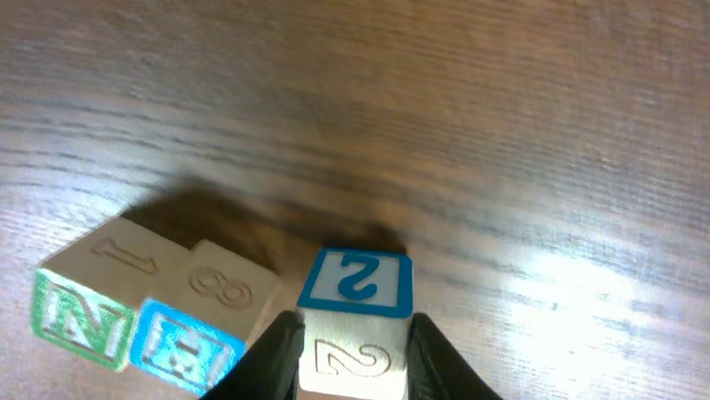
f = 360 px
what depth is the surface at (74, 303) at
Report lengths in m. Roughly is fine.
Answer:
0.10 m.
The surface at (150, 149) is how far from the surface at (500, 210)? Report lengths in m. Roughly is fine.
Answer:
0.11 m.
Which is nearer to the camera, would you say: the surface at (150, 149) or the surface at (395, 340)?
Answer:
The surface at (395, 340).
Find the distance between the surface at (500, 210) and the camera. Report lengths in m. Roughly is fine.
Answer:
0.10 m.
